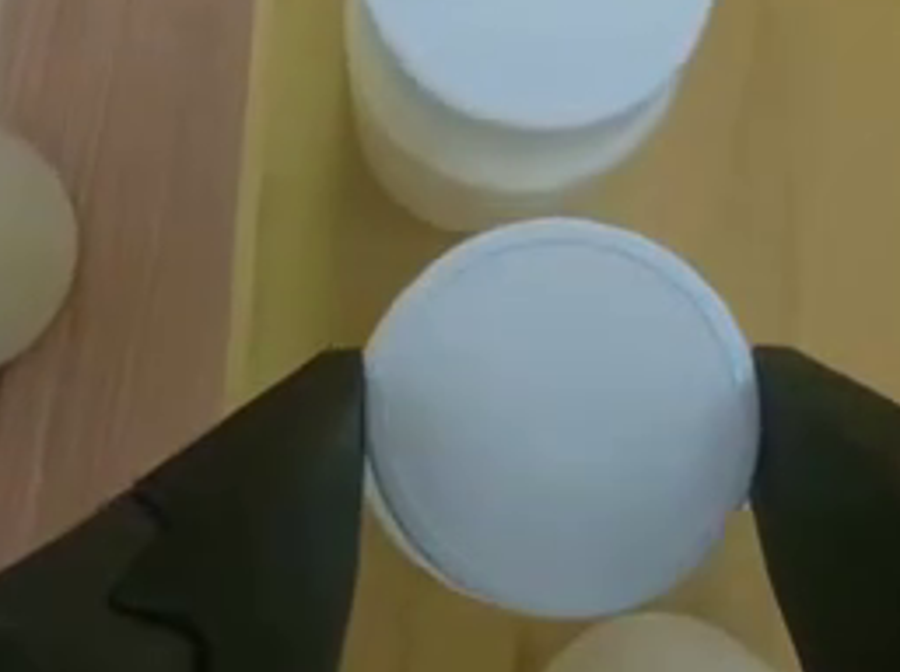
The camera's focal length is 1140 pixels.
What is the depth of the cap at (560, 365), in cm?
10.0
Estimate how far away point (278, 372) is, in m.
0.174
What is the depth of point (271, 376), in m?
0.175
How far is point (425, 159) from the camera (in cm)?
12.6
